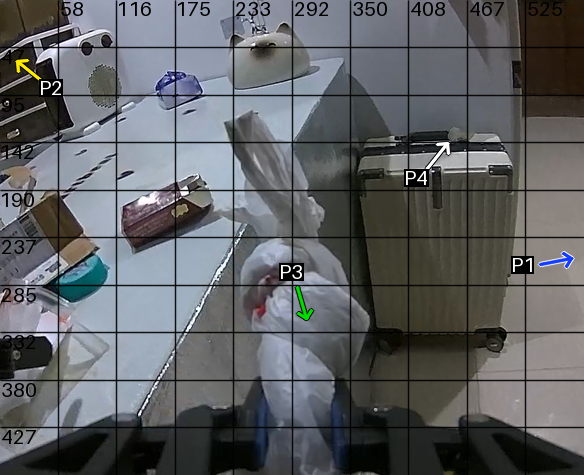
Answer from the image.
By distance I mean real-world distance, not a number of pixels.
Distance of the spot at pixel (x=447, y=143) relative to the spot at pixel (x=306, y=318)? Roughly 95.4 centimetres.
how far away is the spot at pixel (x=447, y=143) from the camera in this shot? The camera is 97.9 centimetres from the spot at pixel (x=447, y=143).
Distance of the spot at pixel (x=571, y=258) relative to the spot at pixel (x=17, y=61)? It's about 184.8 centimetres.
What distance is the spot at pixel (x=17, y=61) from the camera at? I'd estimate 96.1 centimetres.
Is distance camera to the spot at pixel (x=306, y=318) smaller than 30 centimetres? yes
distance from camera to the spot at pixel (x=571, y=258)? 134.2 centimetres.
